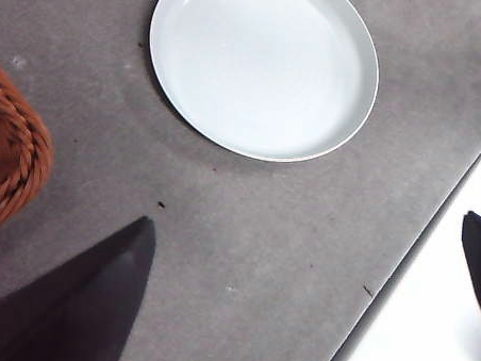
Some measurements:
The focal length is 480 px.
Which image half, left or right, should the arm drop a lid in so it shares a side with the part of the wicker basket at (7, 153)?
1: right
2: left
2
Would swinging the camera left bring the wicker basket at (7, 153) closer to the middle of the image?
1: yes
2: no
1
